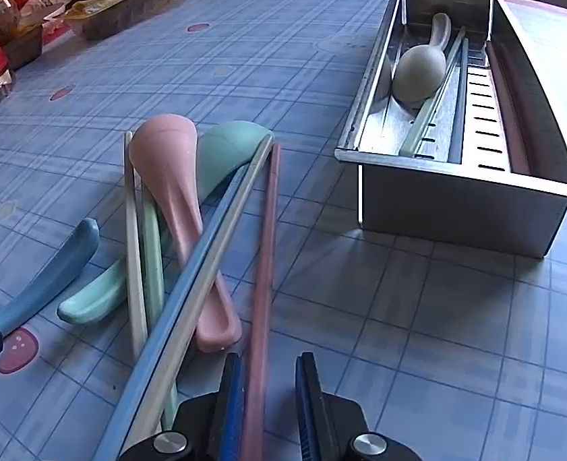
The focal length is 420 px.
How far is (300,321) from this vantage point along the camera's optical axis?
0.146 m

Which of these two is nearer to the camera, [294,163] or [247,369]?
[247,369]

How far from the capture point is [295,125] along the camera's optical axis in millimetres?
235

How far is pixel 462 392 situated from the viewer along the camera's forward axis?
118 mm

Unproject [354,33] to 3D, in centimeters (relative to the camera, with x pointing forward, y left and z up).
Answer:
(33.4, -6.4, 17.4)

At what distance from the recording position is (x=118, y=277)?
0.525 ft

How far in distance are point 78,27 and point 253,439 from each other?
21.42 inches

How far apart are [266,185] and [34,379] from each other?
13.7 cm

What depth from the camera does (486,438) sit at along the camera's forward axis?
0.346ft

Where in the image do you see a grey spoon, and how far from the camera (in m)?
(418, 70), 0.233 m

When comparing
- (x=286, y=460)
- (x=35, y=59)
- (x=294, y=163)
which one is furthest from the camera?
(x=35, y=59)

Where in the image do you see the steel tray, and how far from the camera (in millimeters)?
(464, 177), 130 millimeters

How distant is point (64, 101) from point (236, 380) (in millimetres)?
337

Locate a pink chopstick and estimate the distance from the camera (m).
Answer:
(259,350), 0.138 m

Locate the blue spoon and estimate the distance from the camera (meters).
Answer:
[53,275], 0.166 meters

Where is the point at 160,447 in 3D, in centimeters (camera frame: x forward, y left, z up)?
(7.3, 2.5, -4.4)

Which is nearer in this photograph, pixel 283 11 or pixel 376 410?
pixel 376 410

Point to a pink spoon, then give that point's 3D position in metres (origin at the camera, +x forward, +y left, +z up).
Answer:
(175,173), at (0.182, 0.048, 0.026)

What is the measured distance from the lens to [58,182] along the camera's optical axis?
0.236m

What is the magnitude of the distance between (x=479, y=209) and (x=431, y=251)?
27mm

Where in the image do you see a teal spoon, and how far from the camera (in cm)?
(230, 147), 20.0 cm

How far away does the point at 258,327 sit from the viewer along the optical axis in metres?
0.145

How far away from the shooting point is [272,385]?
0.425ft
